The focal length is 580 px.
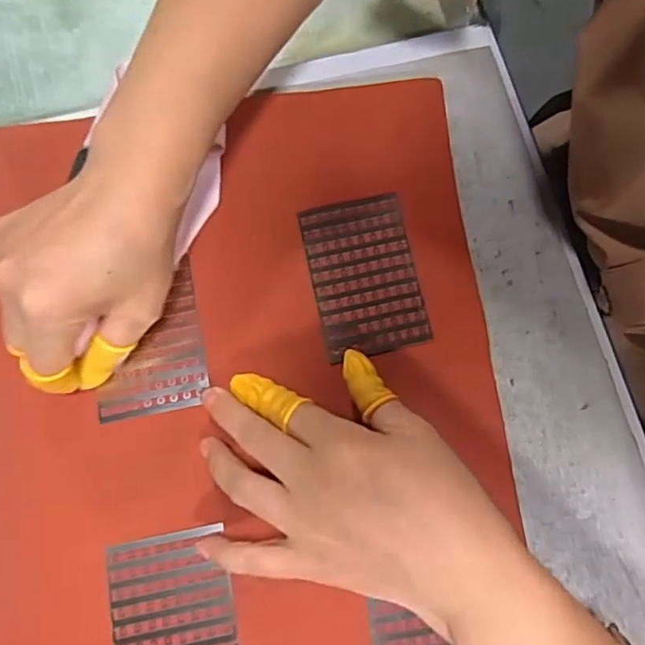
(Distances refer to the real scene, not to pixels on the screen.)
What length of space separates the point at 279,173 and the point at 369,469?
0.568ft

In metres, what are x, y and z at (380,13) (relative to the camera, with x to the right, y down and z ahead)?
(0.038, -0.196, 0.356)

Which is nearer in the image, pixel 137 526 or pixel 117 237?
pixel 117 237

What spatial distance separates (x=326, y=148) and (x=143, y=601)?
9.90 inches

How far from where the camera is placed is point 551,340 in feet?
1.01

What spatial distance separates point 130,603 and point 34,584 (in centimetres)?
5.1

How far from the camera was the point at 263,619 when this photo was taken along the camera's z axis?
281 millimetres

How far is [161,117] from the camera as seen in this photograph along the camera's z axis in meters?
0.26

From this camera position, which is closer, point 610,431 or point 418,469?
point 418,469

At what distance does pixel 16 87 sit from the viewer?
357 millimetres

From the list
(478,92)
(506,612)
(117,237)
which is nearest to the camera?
(506,612)

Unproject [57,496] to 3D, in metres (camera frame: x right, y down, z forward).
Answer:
(-0.135, 0.088, 0.310)

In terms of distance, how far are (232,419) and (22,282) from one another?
4.20 inches

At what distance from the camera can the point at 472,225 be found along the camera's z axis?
32.5 cm

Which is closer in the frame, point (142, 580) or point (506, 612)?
point (506, 612)

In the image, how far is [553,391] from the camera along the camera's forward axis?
305mm

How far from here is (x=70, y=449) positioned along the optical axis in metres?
0.32

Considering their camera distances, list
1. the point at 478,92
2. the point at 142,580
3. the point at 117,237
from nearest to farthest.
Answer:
1. the point at 117,237
2. the point at 142,580
3. the point at 478,92

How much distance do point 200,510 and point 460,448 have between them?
133mm

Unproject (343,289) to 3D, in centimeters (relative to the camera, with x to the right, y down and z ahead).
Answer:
(1.3, -1.9, 31.0)

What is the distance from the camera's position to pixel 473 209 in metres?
0.33

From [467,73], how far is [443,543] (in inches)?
10.55

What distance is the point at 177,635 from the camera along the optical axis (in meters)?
0.28
